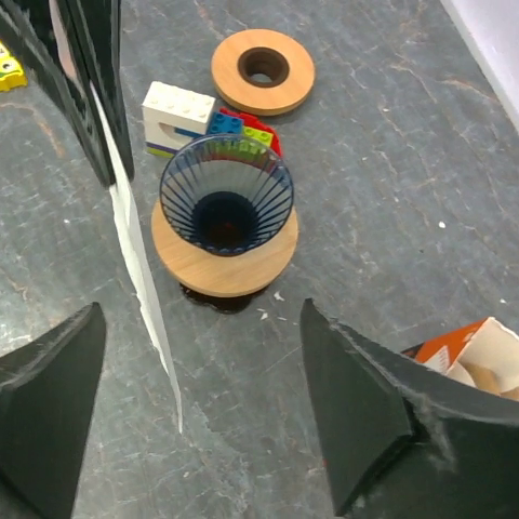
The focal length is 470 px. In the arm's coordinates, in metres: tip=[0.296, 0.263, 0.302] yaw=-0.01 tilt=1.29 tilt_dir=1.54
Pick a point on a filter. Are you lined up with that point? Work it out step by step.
Filter: at (227, 181)
Going straight down, the gripper lands at: (178, 407)
Error right in the picture ~ 0.032 m
Error up in the picture ~ 0.166 m
Picture right, in the arm's axes = (cos(yaw), sin(yaw)) = (cos(-0.01), sin(-0.01)) = (1.000, -0.010)
Picture up, in the arm's axes = (-sin(yaw), cos(yaw)) = (0.010, 1.000)
Move = error right * picture right + error up * picture up = 0.032 * (1.000, -0.010) + 0.166 * (0.010, 1.000) = (0.034, 0.166) m
New position = tip + move = (0.296, 0.263) + (0.034, 0.166) = (0.330, 0.429) m
Distance to move = sqrt(0.034**2 + 0.166**2) = 0.169 m
Lined up (within 0.02 m)? 0.169 >= 0.02, so no
